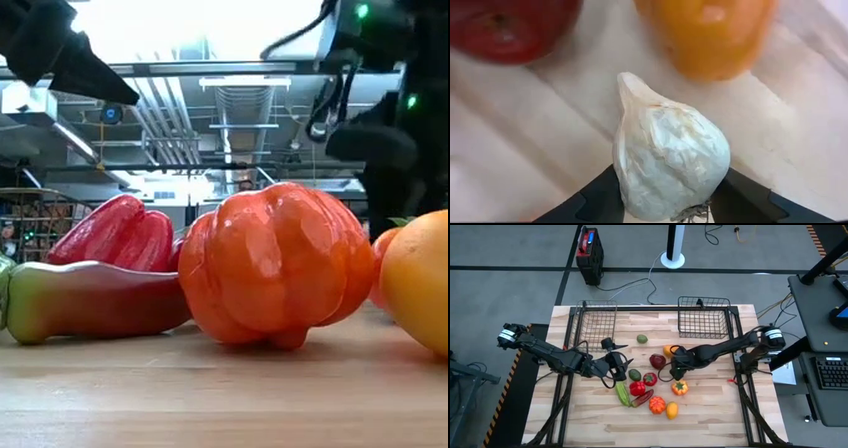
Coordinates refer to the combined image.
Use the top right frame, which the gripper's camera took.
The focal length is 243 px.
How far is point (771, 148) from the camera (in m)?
0.150
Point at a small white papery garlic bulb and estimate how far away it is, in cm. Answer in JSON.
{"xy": [668, 167], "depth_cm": 7.8}
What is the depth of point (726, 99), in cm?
14.9
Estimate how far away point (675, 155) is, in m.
0.076
